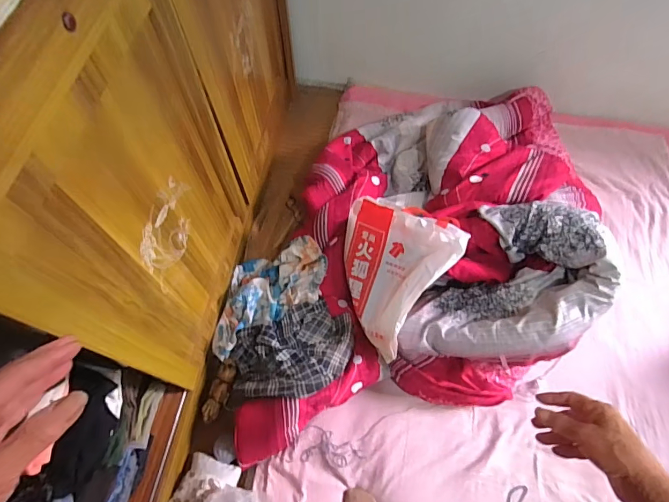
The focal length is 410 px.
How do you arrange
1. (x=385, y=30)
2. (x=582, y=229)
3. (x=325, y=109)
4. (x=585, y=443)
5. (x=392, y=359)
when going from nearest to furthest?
1. (x=585, y=443)
2. (x=582, y=229)
3. (x=392, y=359)
4. (x=385, y=30)
5. (x=325, y=109)

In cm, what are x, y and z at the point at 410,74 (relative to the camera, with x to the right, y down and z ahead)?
(29.0, -67.1, 157.5)

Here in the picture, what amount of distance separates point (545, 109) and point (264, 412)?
1230mm

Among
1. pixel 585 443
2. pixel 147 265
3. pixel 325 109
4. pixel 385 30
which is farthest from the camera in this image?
pixel 325 109

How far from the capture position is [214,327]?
1.149m

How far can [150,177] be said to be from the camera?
2.474 ft

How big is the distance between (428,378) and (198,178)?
29.04 inches

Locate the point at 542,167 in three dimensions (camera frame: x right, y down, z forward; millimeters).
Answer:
(583, -235, 1161)

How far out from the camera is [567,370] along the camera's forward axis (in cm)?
125.7

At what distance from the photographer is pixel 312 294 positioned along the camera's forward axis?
1111mm

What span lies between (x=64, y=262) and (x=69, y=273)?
0.076 ft

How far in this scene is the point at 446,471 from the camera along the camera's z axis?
1.058 meters

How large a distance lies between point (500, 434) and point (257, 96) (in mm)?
1176

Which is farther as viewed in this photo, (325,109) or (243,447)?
(325,109)

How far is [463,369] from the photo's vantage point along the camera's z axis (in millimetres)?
1042

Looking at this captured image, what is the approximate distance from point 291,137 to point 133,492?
3.799 ft

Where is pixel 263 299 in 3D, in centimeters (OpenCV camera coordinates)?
(-19.8, 13.5, 115.7)

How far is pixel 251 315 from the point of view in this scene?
1132 mm

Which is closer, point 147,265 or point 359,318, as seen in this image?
point 147,265

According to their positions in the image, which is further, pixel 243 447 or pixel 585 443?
pixel 243 447

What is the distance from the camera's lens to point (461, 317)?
1.015 m

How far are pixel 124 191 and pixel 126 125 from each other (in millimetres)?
105

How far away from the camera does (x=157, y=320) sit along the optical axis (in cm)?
86.8
